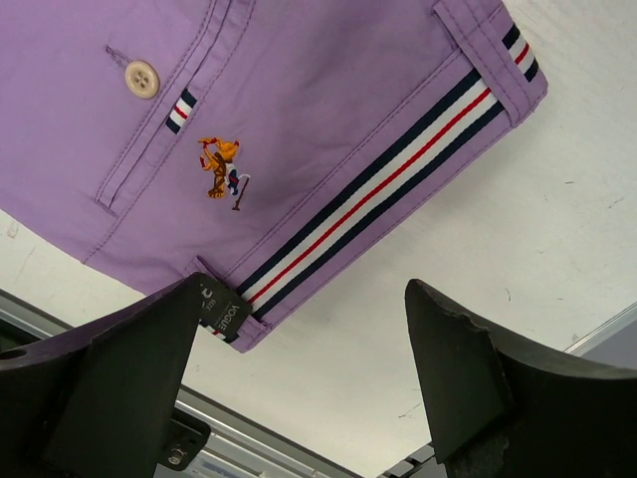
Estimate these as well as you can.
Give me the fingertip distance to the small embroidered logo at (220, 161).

6.9 cm, roughly.

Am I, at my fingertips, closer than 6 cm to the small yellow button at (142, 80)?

Nope.

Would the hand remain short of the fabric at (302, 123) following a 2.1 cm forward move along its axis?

Yep.

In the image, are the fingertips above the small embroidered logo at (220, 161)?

Nope.

